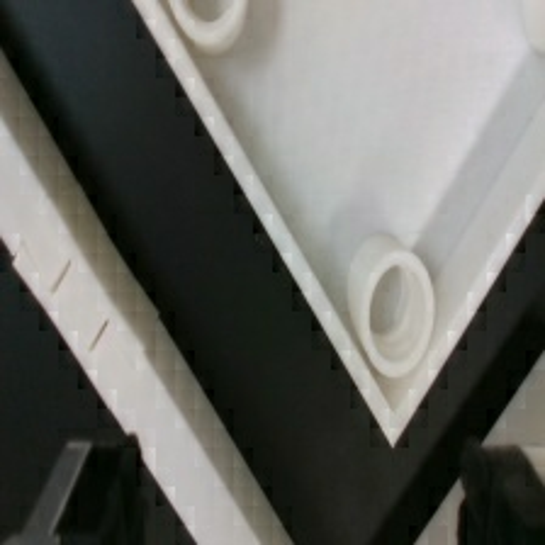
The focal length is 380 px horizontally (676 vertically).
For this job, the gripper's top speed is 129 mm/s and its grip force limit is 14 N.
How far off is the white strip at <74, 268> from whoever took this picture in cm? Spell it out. sixteen centimetres
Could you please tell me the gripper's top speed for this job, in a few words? 129 mm/s
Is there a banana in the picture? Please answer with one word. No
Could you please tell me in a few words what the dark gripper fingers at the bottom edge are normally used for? Grasping and holding objects
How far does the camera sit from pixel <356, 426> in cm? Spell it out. twenty centimetres
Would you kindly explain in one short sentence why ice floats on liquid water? Ice floats because it is less dense than liquid water.
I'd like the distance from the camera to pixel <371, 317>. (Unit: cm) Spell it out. twenty centimetres
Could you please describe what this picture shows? A close view of a dark surface with a shallow white tray-like part holding short hollow cylinders, a pale strip to the left, and dark gripper parts along the bottom edge.
